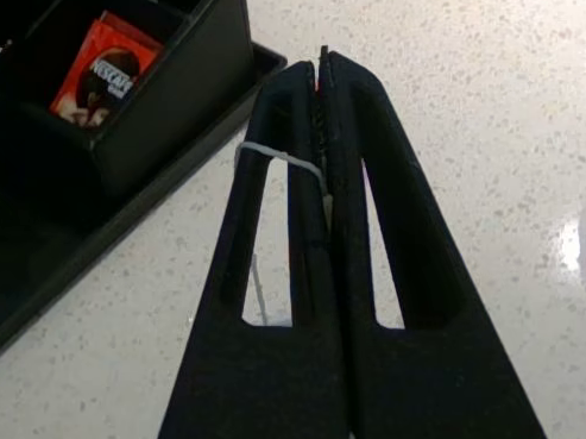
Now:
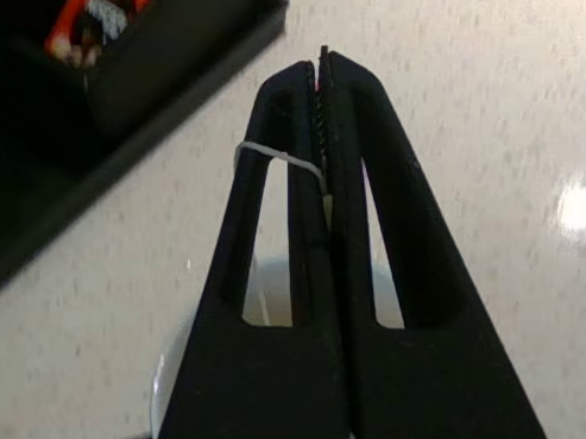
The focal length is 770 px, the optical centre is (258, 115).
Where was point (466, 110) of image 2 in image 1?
[459, 166]
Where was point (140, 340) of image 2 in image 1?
[144, 396]
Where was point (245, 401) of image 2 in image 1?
on the gripper
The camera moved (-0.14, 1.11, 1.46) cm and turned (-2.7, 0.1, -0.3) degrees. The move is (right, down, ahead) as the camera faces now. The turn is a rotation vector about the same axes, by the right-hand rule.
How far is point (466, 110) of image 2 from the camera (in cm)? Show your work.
Same point in image 1: (459, 166)
Lens distortion: small
Corrected for the turn = (459, 166) rotated by (2.7, -0.1, 0.3) degrees = (457, 131)
Disparity in y = 131 - 110 = 21 px
Pixels from centre = 131 - 115 = 16 px
Depth = (focal length · move down - pixels from centre · move ahead) / disparity = (770 · 1.11 - 16 · 1.46) / 21 = (854.7 - 23.36) / 21 = 831.34 / 21 = 39.6 cm
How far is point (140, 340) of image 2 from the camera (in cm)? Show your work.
Same point in image 1: (144, 396)
Lens distortion: small
Corrected for the turn = (144, 396) rotated by (2.7, -0.1, 0.3) degrees = (143, 355)
Disparity in y = 355 - 340 = 15 px
Pixels from centre = 355 - 115 = 240 px
Depth = (focal length · move down - pixels from centre · move ahead) / disparity = (770 · 1.11 - 240 · 1.46) / 15 = (854.7 - 350.4) / 15 = 504.3 / 15 = 33.6 cm
